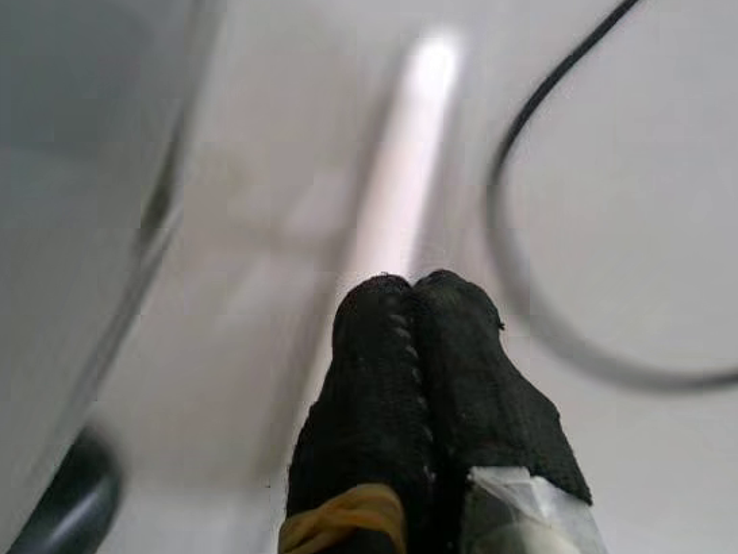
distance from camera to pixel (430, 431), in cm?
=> 6.3
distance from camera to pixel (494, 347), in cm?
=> 7.1
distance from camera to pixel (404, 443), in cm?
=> 6.0
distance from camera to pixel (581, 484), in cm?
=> 5.9
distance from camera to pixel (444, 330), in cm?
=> 7.2
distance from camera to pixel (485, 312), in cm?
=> 7.9
